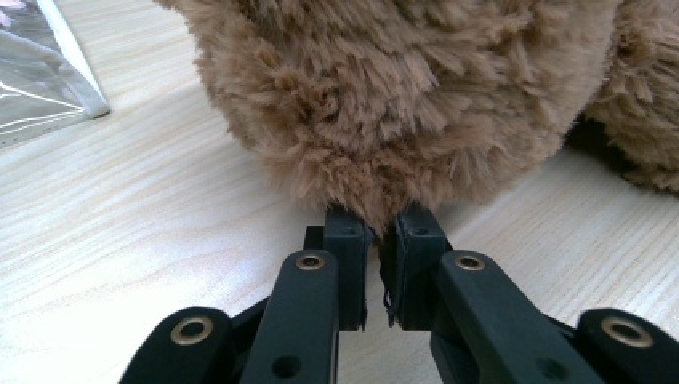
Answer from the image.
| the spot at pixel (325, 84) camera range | 7.8cm. |
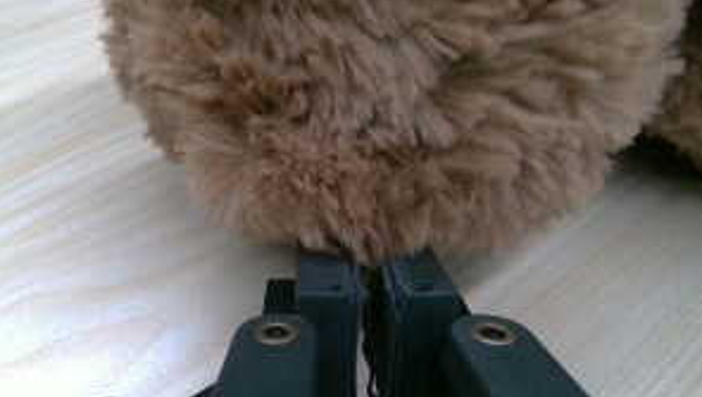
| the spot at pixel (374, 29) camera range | 8.5cm. |
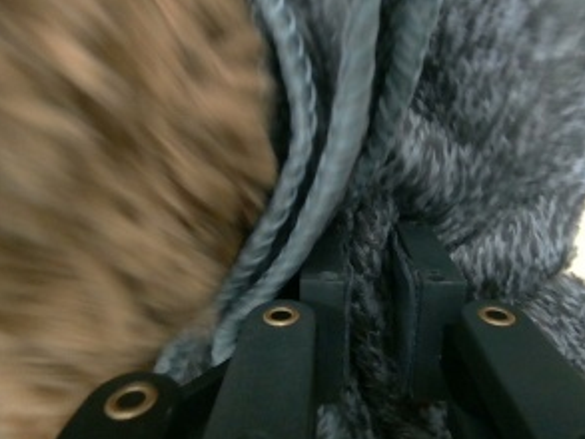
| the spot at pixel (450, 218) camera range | 11.3cm. |
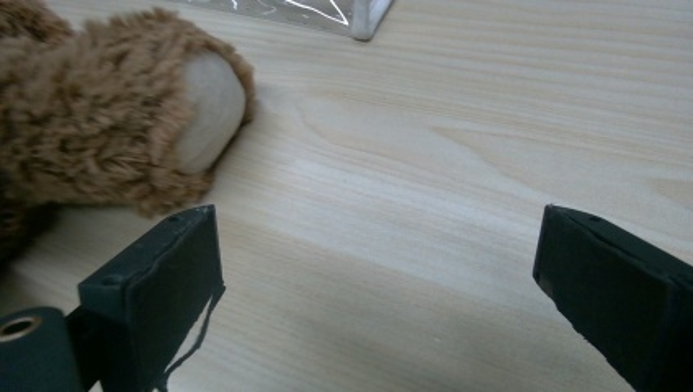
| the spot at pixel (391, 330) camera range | 12.2cm. |
